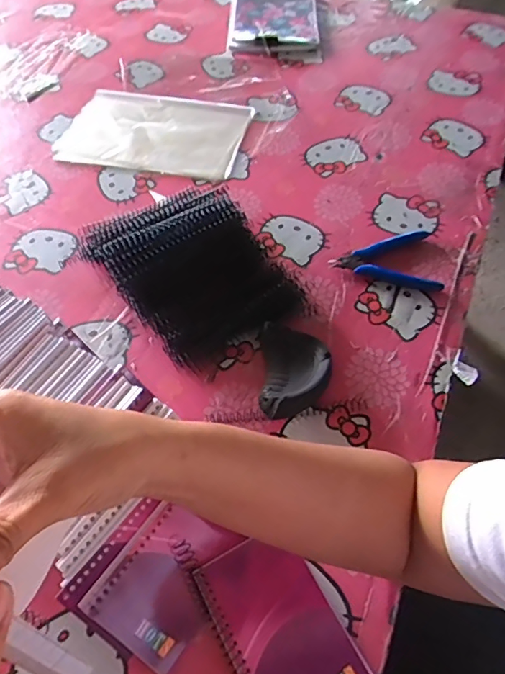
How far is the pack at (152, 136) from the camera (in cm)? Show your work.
Edges: (70, 123), (240, 145)
True size parallel to the image plane ≈ 25.1 cm
Size in pixels = √((240 - 70)² + (145 - 123)²) = 171 px
Focal length ≈ 490 px
Distance = focal length · true size / size in pixels = 490 · 25.1 / 171 = 71.9 cm
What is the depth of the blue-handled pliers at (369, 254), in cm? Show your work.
Edges: (329, 262), (429, 236)
True size parallel to the image plane ≈ 12.3 cm
Size in pixels = √((429 - 329)² + (262 - 236)²) = 103 px
Distance = focal length · true size / size in pixels = 490 · 12.3 / 103 = 58.5 cm
